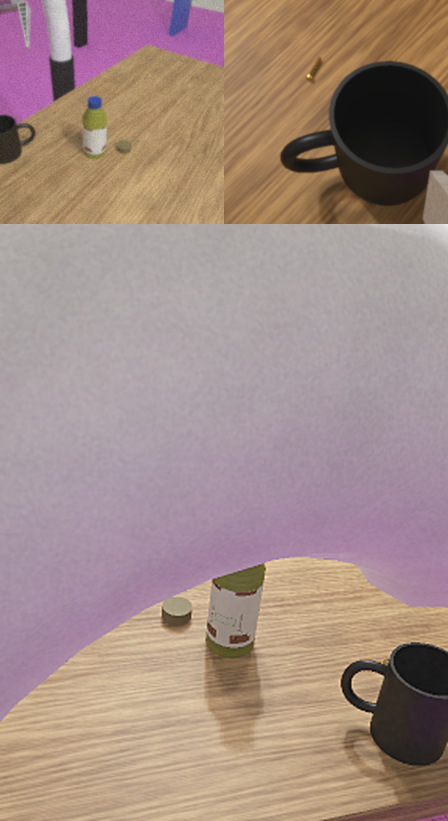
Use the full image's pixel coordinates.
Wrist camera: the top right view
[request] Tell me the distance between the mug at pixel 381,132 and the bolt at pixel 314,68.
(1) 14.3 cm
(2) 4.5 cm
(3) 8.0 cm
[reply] 3
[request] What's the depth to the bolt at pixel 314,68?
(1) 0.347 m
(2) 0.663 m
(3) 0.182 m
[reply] 1
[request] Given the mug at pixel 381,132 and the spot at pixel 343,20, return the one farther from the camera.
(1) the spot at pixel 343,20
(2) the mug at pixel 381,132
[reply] 1
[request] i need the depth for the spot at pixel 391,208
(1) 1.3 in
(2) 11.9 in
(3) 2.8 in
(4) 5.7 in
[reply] 2
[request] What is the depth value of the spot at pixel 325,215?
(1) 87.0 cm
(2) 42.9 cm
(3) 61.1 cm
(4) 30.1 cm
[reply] 4
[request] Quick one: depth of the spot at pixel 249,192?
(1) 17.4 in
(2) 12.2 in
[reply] 2
